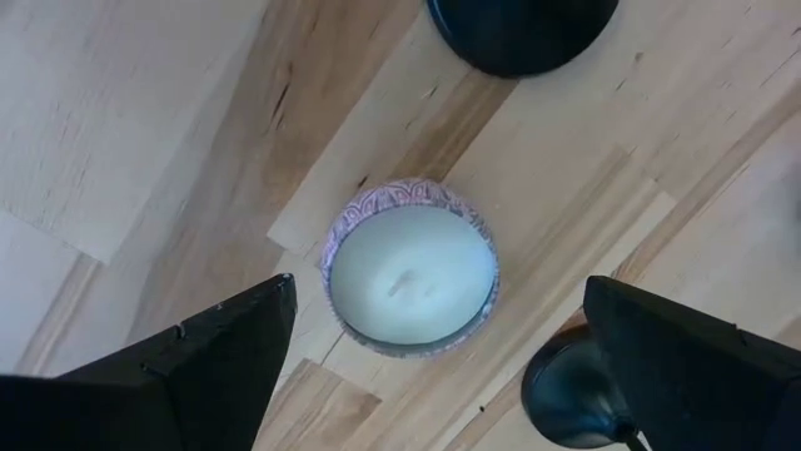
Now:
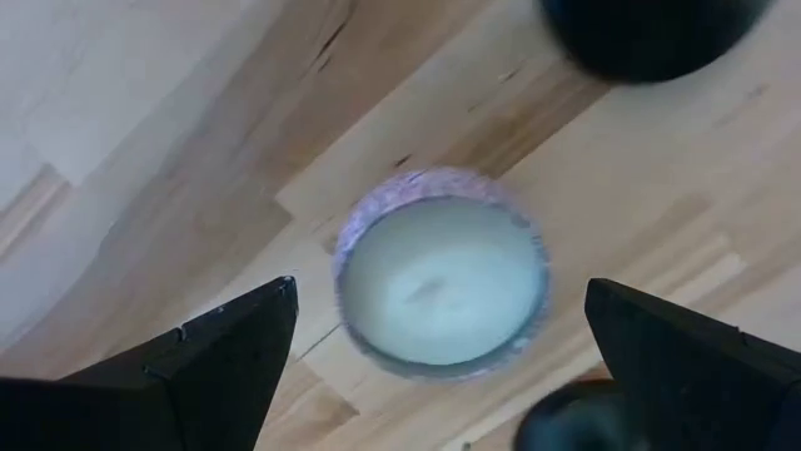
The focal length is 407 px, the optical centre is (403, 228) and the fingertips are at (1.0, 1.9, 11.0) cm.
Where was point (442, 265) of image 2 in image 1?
[410, 261]
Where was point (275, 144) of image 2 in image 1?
[257, 192]
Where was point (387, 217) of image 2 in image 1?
[352, 233]
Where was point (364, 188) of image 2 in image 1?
[335, 211]
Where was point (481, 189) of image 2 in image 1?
[422, 194]
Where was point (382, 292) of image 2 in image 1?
[366, 292]
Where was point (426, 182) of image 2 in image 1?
[377, 197]
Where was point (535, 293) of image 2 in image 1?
[489, 267]
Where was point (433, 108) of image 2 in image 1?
[376, 133]
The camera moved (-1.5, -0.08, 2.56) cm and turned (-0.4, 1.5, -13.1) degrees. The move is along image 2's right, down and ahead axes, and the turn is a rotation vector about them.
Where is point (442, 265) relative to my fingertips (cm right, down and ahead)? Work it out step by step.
Match in image 1: (410, 261)
Lens distortion: small
With the camera's turn undone = (410, 261) rotated by (0.4, -1.5, 13.1) degrees = (392, 258)
Disparity in x = 392 - 442 = -50 px
Pixels from centre = 392 - 403 = -11 px
Depth = (focal length · move right - pixels from centre · move ahead) / disparity = (407 · (-1.5) - (-11) · 2.56) / (-50) = (-610.5 - (-28.16)) / (-50) = -582.34 / (-50) = 11.6 cm
Right of the camera = (x - centre x) · depth / focal length = (442 - 403) · 11.6 / 407 = 1.1 cm
Down from the camera = (y - centre y) · depth / focal length = (265 - 228) · 11.6 / 407 = 1.1 cm
From the fingertips = (right, down, depth) - fingertips = (1.1, 1.1, 11.6) - (1.0, 1.9, 11.0) = (0.1, -0.8, 0.6) cm
Between the fingers? maybe
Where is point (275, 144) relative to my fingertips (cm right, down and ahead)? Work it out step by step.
Match in image 1: (257, 192)
Lens distortion: small
With the camera's turn undone = (257, 192) rotated by (0.4, -1.5, 13.1) degrees = (257, 155)
Disparity in x = 257 - 275 = -18 px
Pixels from centre = 257 - 403 = -146 px
Depth = (focal length · move right - pixels from centre · move ahead) / disparity = (407 · (-1.5) - (-146) · 2.56) / (-18) = (-610.5 - (-373.76)) / (-18) = -236.74 / (-18) = 13.2 cm
Right of the camera = (x - centre x) · depth / focal length = (275 - 403) · 13.2 / 407 = -4.2 cm
Down from the camera = (y - centre y) · depth / focal length = (144 - 228) · 13.2 / 407 = -2.7 cm
From the fingertips = (right, down, depth) - fingertips = (-4.2, -2.7, 13.2) - (1.0, 1.9, 11.0) = (-5.2, -4.6, 2.2) cm
Between the fingers? no
